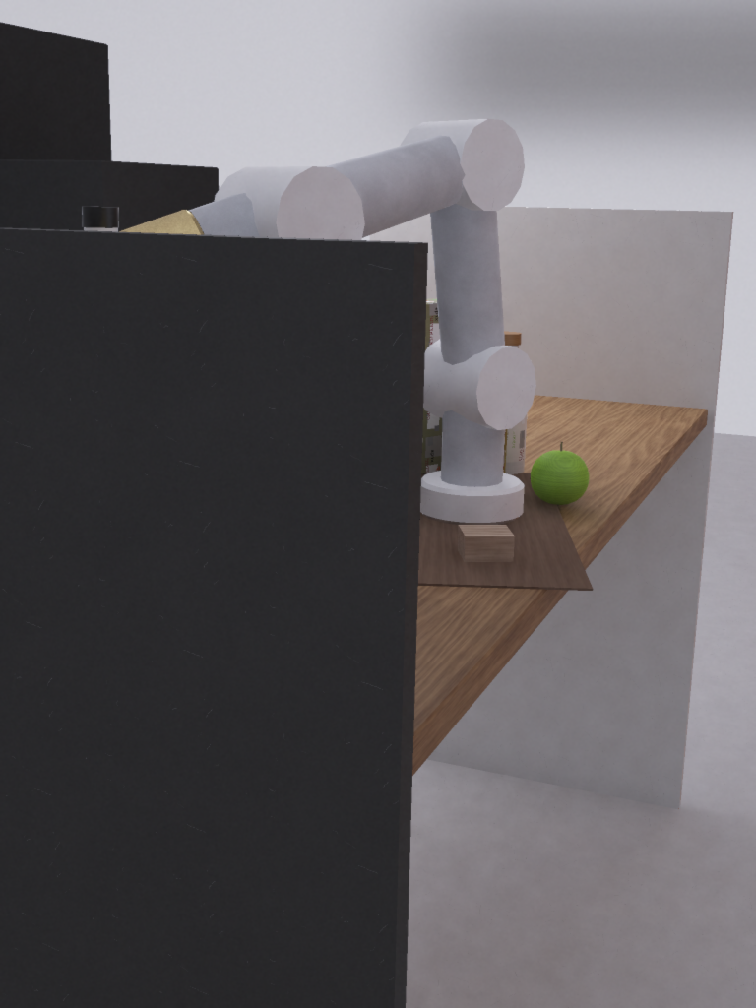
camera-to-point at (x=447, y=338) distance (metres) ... 1.18
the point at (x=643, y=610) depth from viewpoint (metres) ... 2.04
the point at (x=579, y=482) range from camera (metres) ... 1.26
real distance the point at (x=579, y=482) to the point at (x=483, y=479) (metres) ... 0.12
